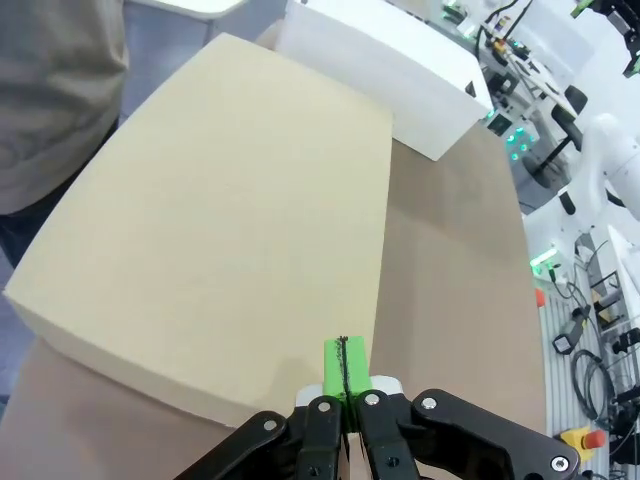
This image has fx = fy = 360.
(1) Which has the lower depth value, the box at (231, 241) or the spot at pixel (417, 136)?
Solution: box at (231, 241)
